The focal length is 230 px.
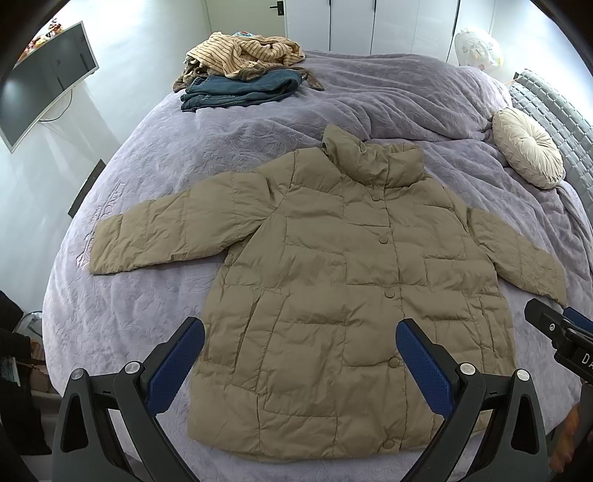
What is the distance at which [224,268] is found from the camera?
0.360m

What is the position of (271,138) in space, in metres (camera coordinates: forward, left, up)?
(0.436, 0.057, 0.239)

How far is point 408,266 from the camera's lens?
35.1 centimetres

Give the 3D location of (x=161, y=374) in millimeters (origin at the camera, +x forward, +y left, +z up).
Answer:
(67, 53, -46)

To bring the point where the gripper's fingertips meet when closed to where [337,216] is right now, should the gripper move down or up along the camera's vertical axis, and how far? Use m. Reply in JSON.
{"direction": "up", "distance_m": 0.101}

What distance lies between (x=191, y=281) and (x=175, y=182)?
9.78 inches

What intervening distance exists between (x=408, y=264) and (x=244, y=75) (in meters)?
0.858

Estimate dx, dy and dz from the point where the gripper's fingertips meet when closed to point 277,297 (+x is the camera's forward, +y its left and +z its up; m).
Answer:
(0.193, 0.030, -0.028)

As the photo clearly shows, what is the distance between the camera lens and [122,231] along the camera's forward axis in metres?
0.386

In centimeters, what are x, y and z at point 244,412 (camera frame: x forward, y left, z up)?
(24.0, 7.1, -20.7)

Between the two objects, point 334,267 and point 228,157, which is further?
point 228,157

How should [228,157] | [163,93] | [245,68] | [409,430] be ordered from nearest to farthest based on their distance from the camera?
[409,430], [228,157], [245,68], [163,93]

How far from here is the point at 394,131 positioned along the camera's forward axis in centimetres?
53.8

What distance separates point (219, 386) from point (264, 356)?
78mm

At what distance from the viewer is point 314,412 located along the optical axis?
238 millimetres

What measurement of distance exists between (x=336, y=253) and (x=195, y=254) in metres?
0.233

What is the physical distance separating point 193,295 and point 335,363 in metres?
0.247

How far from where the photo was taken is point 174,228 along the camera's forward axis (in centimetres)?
37.5

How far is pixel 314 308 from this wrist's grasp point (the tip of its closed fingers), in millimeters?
185

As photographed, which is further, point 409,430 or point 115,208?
point 115,208

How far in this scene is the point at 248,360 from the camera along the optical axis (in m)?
0.276

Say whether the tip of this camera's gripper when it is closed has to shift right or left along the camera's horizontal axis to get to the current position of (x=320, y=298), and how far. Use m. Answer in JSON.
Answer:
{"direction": "right", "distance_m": 0.031}

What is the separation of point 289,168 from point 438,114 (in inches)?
21.79

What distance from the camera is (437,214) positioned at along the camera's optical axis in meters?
0.400

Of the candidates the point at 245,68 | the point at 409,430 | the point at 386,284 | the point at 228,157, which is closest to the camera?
the point at 409,430

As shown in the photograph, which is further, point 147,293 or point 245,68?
point 245,68

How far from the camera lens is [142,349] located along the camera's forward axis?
300mm
